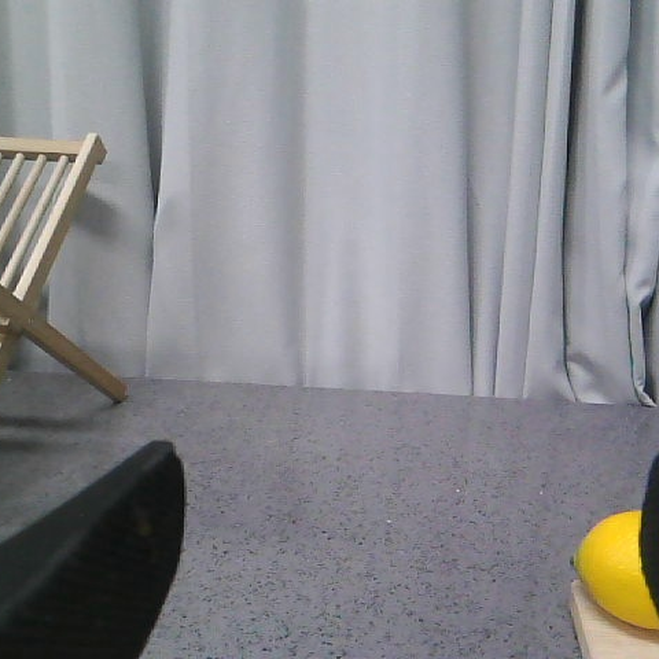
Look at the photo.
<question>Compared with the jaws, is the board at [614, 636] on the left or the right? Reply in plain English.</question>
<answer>With respect to the fingers, the board at [614, 636] is located on the right.</answer>
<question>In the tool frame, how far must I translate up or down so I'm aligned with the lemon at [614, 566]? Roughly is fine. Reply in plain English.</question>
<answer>For the arm to point straight at the lemon at [614, 566], its up/down shift in the gripper's frame is 8 inches down.</answer>
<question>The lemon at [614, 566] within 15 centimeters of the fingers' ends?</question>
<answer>no</answer>
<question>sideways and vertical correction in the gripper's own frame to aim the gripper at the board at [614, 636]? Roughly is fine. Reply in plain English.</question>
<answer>The alignment correction needed for the board at [614, 636] in the tool frame is 5 inches to the right and 10 inches down.</answer>
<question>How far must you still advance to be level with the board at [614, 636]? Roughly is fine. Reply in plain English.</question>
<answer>Counting only the direction the gripper points, the board at [614, 636] is ahead of the jaw tips by 8 inches.</answer>
